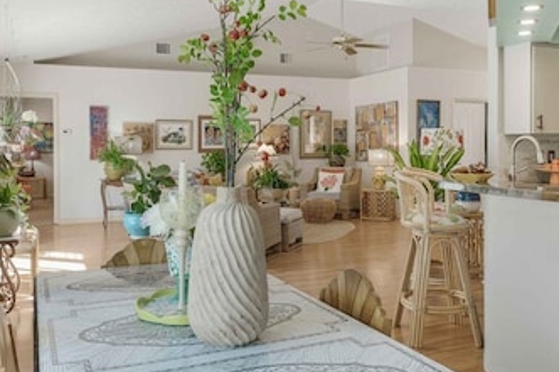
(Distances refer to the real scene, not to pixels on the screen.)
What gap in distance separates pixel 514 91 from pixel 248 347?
3.82 m

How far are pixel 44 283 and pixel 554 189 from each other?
232cm

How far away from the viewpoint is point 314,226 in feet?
29.5

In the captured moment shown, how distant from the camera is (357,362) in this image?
4.76 ft

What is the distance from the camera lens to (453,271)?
4453 mm

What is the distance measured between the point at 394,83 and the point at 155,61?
418cm

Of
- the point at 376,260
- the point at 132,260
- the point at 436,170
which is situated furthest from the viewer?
the point at 376,260

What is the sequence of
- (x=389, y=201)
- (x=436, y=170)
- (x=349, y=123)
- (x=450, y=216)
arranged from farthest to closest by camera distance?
(x=349, y=123)
(x=389, y=201)
(x=436, y=170)
(x=450, y=216)

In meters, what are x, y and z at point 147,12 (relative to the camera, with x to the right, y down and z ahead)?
(-1.73, -2.28, 7.36)

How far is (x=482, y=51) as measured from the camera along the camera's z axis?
9790 millimetres

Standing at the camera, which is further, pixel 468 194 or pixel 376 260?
pixel 376 260

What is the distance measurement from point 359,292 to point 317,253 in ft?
16.2

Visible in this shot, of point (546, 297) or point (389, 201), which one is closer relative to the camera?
point (546, 297)

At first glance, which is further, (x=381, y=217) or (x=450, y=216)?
(x=381, y=217)

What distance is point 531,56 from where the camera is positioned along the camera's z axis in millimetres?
4490

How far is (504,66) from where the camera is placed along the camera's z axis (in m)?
4.60

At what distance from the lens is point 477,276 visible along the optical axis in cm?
524

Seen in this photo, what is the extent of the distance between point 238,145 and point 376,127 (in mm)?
8972

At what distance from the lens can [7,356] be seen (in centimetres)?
139

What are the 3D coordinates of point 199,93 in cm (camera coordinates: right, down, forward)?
(-141, -165, 1008)

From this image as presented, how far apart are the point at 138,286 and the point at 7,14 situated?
16.6 feet

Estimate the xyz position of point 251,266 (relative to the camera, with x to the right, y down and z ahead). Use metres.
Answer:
(-0.07, 0.20, 1.48)

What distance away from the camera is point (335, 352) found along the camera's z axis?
1513 mm
